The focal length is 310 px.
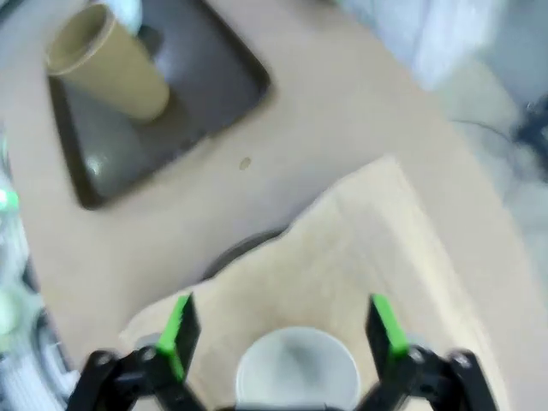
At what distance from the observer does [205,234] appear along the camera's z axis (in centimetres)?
33.9

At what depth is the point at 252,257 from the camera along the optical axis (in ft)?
0.992

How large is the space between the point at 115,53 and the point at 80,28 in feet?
0.228

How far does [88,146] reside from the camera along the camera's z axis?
14.61 inches

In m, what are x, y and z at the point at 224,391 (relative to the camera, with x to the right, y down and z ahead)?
(-0.058, 0.197, 0.299)

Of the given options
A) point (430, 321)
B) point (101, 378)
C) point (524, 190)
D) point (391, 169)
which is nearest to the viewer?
point (101, 378)

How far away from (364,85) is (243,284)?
0.883 ft

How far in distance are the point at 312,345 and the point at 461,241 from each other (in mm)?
201

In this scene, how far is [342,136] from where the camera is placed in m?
0.339

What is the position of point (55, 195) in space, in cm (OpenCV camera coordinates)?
(-32.3, -2.4, 37.1)

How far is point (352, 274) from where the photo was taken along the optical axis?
30.6 cm

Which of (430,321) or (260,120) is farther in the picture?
(260,120)

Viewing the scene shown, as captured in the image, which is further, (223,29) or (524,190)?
(524,190)

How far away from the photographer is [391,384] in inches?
3.00

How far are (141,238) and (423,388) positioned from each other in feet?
1.109

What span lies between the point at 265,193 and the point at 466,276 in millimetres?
249

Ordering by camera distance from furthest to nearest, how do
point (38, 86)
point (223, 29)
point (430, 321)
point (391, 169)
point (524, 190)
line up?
point (524, 190)
point (38, 86)
point (223, 29)
point (391, 169)
point (430, 321)

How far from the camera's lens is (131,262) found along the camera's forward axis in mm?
344

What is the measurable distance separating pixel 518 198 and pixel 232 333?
151.1 cm

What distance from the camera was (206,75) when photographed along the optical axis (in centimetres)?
36.5

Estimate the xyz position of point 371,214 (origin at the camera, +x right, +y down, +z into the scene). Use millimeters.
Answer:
(94, 2, 303)

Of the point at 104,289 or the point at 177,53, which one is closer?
the point at 104,289

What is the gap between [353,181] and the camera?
30.9 cm
